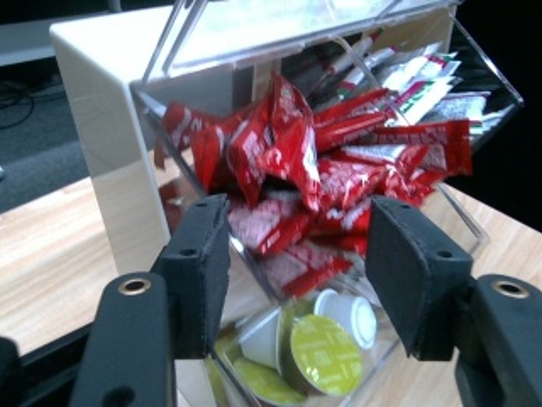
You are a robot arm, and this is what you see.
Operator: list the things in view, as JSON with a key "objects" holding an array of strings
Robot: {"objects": ["clear-fronted organizer", "red packets", "slim white and green packets", "capsule-like cups with green or white tops", "black gripper fingers", "light wood surface"]}
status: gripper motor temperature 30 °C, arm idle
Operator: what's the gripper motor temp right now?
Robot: 30 °C
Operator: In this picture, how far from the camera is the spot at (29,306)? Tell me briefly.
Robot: The camera depth at the spot at (29,306) is 32.1 cm.
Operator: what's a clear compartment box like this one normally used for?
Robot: storing and dispensing small items
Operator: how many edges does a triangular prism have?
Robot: nine
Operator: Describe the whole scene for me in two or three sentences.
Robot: A clear-fronted organizer with white sides sits on a light wood surface, with many red packets in its open upper bin and some capsule-like cups with green or white tops in the lower one. Some slim white and green packets are at the upper right. Two black gripper fingers reach in from the bottom of the view.
